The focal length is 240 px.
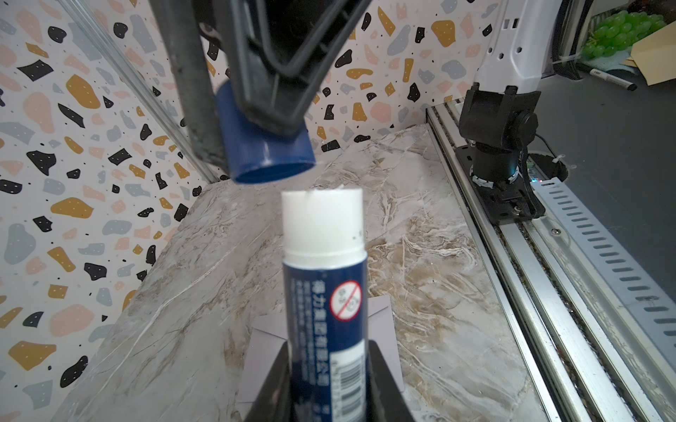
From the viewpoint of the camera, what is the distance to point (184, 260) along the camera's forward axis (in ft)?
1.84

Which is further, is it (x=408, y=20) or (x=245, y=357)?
(x=408, y=20)

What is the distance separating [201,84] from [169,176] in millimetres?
773

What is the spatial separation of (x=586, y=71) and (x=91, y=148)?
1.11 metres

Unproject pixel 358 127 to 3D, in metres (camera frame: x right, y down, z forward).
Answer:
(0.075, -0.260, 0.694)

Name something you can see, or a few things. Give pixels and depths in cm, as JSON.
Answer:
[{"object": "blue glue stick", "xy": [324, 292], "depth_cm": 6.0}]

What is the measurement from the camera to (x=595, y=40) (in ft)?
1.70

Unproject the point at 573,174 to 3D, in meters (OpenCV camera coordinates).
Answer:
(0.377, -0.071, 0.370)

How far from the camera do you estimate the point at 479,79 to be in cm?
31.9

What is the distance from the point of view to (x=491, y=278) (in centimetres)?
31.3

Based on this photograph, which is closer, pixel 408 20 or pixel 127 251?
pixel 408 20

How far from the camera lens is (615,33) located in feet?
1.63

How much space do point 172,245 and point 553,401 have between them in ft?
2.47

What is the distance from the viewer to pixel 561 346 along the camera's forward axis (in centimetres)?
24.8

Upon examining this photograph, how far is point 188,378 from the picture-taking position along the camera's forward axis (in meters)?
0.36

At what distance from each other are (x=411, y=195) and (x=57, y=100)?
29.35 inches

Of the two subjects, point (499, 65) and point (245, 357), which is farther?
point (245, 357)

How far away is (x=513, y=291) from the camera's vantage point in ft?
0.97
